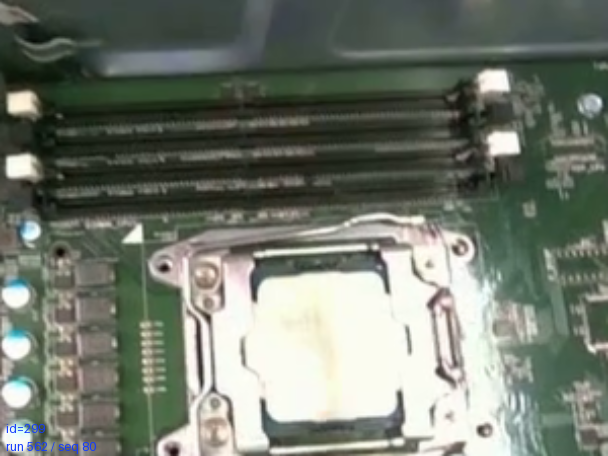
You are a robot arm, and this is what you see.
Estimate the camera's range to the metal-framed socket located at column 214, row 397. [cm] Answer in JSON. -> {"result_cm": 22.7}
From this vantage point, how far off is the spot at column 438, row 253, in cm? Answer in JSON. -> {"result_cm": 24.7}
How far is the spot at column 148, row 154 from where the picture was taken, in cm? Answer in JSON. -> {"result_cm": 24.2}
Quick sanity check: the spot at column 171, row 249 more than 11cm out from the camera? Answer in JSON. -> {"result": true}
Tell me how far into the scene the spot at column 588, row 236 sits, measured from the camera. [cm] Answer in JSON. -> {"result_cm": 26.2}
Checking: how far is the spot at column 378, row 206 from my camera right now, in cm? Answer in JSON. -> {"result_cm": 25.1}
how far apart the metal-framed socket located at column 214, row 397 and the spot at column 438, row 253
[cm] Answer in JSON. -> {"result_cm": 8.3}
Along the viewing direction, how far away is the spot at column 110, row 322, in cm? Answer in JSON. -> {"result_cm": 22.8}
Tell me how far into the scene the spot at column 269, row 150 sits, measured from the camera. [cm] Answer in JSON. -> {"result_cm": 24.8}
